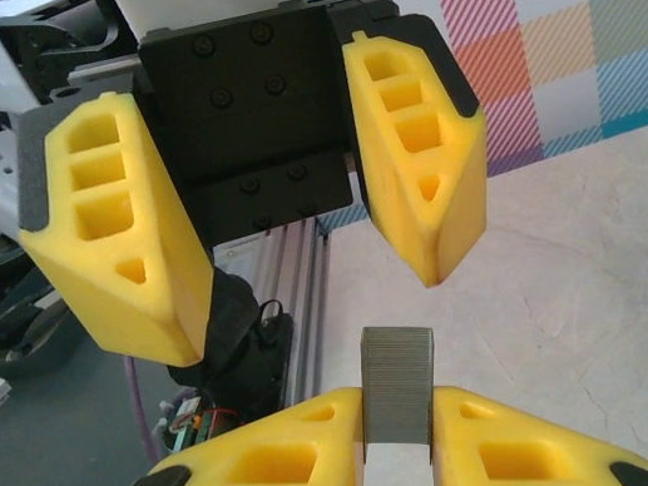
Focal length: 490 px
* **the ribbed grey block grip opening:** 1.3 cm
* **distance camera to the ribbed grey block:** 8.9 cm
